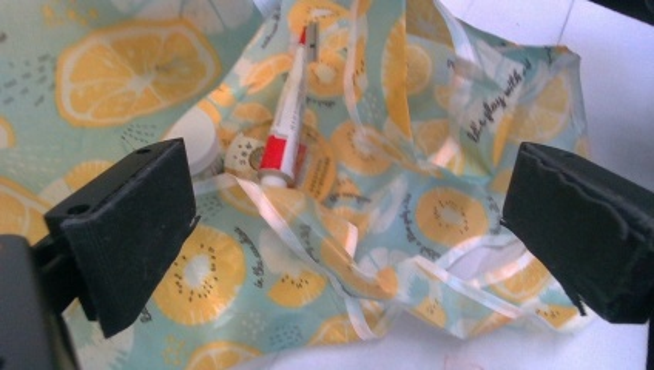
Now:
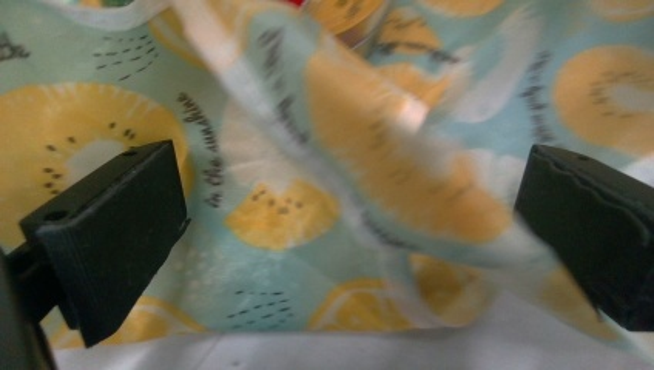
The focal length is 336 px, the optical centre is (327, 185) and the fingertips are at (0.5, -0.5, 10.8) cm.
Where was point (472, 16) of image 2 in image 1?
[374, 175]
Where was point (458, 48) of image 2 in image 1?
[370, 194]
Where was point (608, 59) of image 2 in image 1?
[439, 194]
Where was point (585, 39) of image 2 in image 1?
[426, 185]
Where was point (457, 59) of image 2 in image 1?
[370, 200]
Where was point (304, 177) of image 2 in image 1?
[308, 268]
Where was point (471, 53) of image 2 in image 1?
[376, 196]
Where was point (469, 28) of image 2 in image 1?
[374, 182]
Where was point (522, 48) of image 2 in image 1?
[400, 192]
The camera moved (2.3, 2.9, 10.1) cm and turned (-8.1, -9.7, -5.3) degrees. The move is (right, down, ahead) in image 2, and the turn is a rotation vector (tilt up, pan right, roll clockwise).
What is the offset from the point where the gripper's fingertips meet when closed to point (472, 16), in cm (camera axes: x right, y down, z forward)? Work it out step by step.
Same point in image 1: (374, 175)
Lens distortion: small
With the camera's turn undone = (374, 175) rotated by (8.1, 9.7, 5.3) degrees = (438, 133)
Parallax in y = 133 − 16 = 117 px
Pixels from centre = 133 − 185 = -52 px
Depth = (focal length × move down − pixels from centre × move ahead) / parallax = (336 × 2.9 − (-52) × 10.1) / 117 = (974.4 − (-525.2)) / 117 = 1499.6 / 117 = 12.8 cm
Right of the camera = (x − centre x) × depth / focal length = (472 − 327) × 12.8 / 336 = 5.5 cm
Down from the camera = (y − centre y) × depth / focal length = (16 − 185) × 12.8 / 336 = -6.4 cm
Offset = (right, down, depth) − fingertips = (5.5, -6.4, 12.8) − (0.5, -0.5, 10.8) = (5.0, -5.9, 2.0) cm
Is that point where the fingertips would close? no
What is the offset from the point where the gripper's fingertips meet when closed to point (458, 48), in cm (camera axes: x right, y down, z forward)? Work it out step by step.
Same point in image 1: (370, 194)
Lens distortion: small
With the camera's turn undone = (370, 194) rotated by (8.1, 9.7, 5.3) degrees = (431, 153)
Parallax in y = 153 − 48 = 105 px
Pixels from centre = 153 − 185 = -32 px
Depth = (focal length × move down − pixels from centre × move ahead) / parallax = (336 × 2.9 − (-32) × 10.1) / 105 = (974.4 − (-323.2)) / 105 = 1297.6 / 105 = 12.4 cm
Right of the camera = (x − centre x) × depth / focal length = (458 − 327) × 12.4 / 336 = 4.8 cm
Down from the camera = (y − centre y) × depth / focal length = (48 − 185) × 12.4 / 336 = -5.1 cm
Offset = (right, down, depth) − fingertips = (4.8, -5.1, 12.4) − (0.5, -0.5, 10.8) = (4.3, -4.6, 1.6) cm
Is that point where the fingertips would close? no
